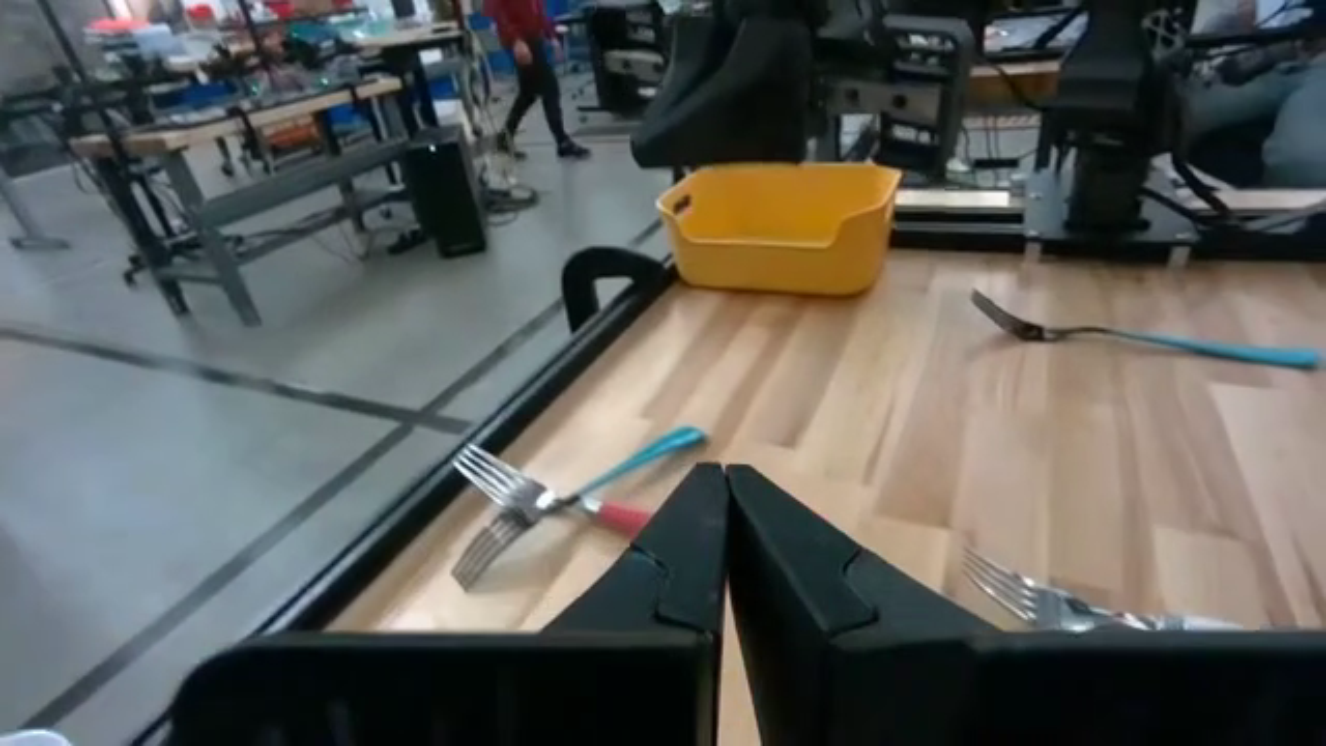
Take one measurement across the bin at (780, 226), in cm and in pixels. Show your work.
True span ≈ 19.3 cm
Opposite edges: (668, 230), (889, 230)
Span in the image = 889 − 668 = 221 px
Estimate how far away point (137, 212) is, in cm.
314.8
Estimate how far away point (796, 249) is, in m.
0.563
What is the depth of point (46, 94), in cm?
310.1
